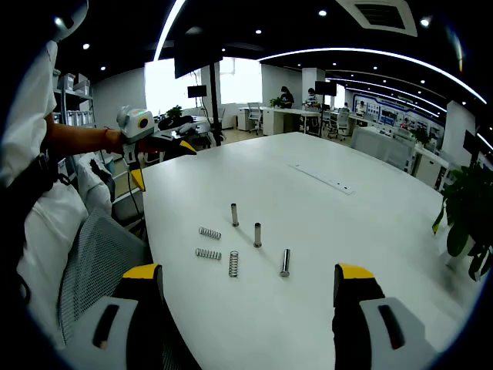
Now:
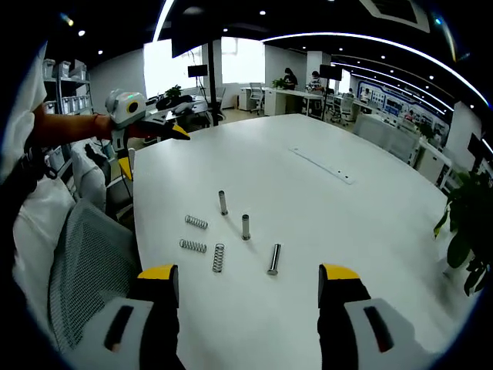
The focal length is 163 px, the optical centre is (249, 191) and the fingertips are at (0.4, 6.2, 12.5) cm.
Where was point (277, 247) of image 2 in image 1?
[287, 251]
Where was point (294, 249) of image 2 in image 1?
[302, 253]
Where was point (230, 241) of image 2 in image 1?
[243, 249]
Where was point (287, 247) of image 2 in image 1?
[295, 251]
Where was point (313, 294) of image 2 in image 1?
[328, 293]
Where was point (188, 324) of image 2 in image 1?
[205, 327]
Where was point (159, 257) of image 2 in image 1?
[175, 265]
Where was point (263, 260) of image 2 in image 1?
[274, 264]
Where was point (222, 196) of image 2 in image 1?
[234, 209]
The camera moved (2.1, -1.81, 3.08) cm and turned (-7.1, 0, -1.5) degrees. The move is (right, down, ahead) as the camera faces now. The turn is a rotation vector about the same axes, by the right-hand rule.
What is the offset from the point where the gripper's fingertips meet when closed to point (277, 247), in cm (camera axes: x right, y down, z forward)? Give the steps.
In image 1: (287, 251)
Lens distortion: too large to triangulate
Estimated depth ≈ 27.7 cm
Right of the camera ≈ 5.1 cm
Down from the camera ≈ 10.1 cm
Offset = (right, down, depth) - fingertips = (5.1, 10.1, 27.7) - (0.4, 6.2, 12.5) = (4.7, 3.9, 15.2) cm
Between the fingers? no
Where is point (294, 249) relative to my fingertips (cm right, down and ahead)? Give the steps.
In image 1: (302, 253)
Lens distortion: too large to triangulate
Estimated depth ≈ 27.9 cm
Right of the camera ≈ 8.4 cm
Down from the camera ≈ 10.8 cm
Offset = (right, down, depth) - fingertips = (8.4, 10.8, 27.9) - (0.4, 6.2, 12.5) = (8.0, 4.6, 15.4) cm
Between the fingers? no
